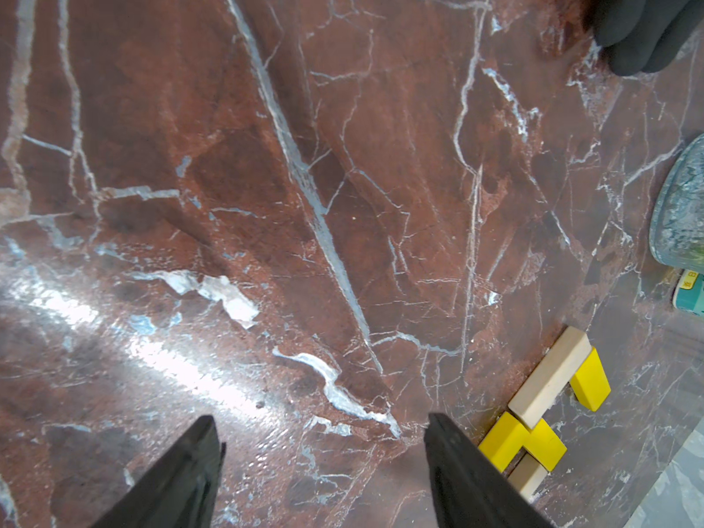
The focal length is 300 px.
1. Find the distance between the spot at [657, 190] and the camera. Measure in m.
0.297
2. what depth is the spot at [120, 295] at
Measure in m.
0.110
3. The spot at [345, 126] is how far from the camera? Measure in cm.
13.7
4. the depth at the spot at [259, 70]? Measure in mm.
114
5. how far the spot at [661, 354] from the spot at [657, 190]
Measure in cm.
25.9
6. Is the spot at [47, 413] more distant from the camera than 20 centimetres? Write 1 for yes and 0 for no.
0
